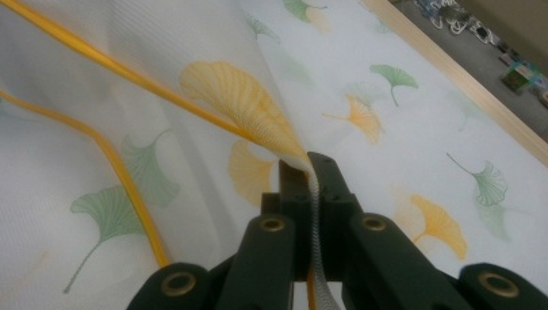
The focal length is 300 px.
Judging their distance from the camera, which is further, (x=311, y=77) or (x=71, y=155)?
(x=311, y=77)

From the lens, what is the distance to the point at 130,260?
16.1 cm

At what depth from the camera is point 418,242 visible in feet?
0.713

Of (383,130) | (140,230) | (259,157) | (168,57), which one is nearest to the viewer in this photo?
(168,57)

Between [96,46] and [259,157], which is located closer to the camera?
[96,46]

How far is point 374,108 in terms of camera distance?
0.279 metres

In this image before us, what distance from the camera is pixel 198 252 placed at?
0.566 ft

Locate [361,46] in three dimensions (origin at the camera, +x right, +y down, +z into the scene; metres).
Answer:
(0.098, -0.121, 0.327)

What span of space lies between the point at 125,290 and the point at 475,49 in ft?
7.544

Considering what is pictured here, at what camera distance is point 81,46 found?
0.108 meters

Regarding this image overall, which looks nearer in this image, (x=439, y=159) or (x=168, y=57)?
(x=168, y=57)

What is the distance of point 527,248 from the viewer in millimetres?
244

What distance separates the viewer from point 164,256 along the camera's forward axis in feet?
0.545

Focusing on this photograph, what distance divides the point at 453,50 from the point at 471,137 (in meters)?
1.825

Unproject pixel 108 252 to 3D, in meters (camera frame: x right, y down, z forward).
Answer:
(-0.090, 0.053, 0.159)

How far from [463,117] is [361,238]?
12.30 inches

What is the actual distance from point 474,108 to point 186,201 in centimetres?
32.0

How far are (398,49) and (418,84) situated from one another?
0.055 meters

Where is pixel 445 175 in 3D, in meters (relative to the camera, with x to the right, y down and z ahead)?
(0.154, 0.018, 0.260)

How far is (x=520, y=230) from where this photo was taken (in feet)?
0.825

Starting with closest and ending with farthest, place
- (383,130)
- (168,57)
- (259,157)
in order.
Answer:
1. (168,57)
2. (259,157)
3. (383,130)

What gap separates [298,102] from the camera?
0.257m

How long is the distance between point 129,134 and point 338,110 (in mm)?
172
